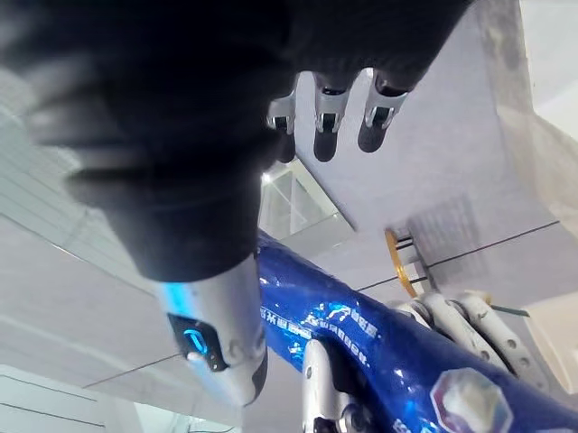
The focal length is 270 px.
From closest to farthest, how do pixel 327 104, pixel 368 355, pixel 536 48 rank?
pixel 368 355
pixel 327 104
pixel 536 48

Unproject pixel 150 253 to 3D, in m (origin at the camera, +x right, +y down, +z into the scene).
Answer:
(-0.029, 0.006, 0.061)

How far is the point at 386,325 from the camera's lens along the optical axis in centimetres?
11.7

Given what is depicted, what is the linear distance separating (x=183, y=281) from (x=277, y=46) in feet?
0.181

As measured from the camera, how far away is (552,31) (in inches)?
10.04

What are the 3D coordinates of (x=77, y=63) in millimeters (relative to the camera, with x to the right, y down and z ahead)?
(-31, -25, 41)

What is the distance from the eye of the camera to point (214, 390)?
8.7 centimetres

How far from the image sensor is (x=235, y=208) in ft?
0.203

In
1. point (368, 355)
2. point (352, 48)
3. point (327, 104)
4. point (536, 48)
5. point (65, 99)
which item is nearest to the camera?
point (65, 99)

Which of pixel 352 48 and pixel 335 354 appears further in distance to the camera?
pixel 335 354

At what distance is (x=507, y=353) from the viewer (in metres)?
0.159

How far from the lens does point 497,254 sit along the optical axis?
0.665 meters

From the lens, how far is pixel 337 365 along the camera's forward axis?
0.399 ft

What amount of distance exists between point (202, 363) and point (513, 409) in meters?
0.102

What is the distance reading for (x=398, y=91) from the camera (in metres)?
0.114

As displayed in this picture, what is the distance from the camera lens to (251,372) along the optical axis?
86mm

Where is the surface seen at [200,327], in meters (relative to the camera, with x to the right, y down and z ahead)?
(-0.022, 0.027, 0.072)

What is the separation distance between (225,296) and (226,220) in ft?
0.073

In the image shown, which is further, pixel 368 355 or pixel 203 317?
pixel 368 355

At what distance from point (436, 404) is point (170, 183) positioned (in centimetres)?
11.1

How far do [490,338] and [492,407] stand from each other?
0.097m

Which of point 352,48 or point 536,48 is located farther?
point 536,48

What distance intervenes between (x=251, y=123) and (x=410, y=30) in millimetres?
45
